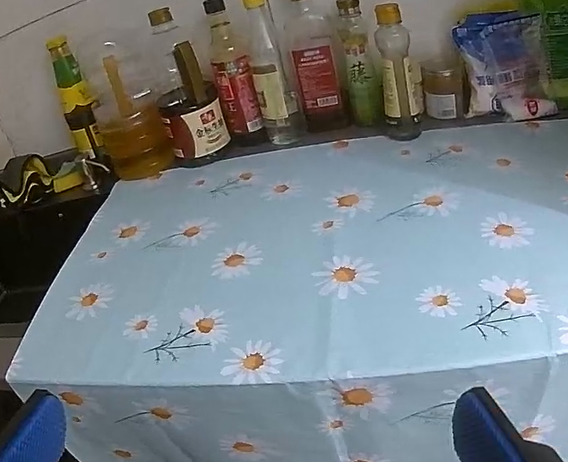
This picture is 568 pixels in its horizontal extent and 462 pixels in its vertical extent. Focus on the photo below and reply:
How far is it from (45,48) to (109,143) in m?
0.242

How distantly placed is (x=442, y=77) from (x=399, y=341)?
45.7cm

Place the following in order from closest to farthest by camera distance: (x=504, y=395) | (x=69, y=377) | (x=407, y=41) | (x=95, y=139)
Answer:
(x=504, y=395)
(x=69, y=377)
(x=407, y=41)
(x=95, y=139)

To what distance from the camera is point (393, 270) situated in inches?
18.83

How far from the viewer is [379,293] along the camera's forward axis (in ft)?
1.503

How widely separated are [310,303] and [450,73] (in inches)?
17.59

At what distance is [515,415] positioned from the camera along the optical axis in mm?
403

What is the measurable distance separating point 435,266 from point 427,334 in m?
0.089

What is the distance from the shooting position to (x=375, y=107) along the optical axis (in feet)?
2.428

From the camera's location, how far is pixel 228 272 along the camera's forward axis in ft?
1.748

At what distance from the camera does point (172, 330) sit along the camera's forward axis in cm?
47.5

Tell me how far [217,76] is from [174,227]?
257mm

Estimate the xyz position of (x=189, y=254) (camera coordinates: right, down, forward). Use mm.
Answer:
(-114, 28, 577)

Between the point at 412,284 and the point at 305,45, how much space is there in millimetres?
417

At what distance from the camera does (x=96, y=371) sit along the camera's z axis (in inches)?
17.68

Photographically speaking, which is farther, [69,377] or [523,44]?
[523,44]

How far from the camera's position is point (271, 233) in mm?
574

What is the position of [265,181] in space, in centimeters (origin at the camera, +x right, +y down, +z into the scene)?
(-2.6, -7.0, 68.0)

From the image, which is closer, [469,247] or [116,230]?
[469,247]

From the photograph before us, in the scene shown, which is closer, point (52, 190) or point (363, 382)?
point (363, 382)

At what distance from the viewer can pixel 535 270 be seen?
43.2 cm

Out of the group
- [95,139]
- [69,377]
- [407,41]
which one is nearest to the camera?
[69,377]

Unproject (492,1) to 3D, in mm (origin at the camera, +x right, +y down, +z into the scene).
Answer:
(336, -370, 655)
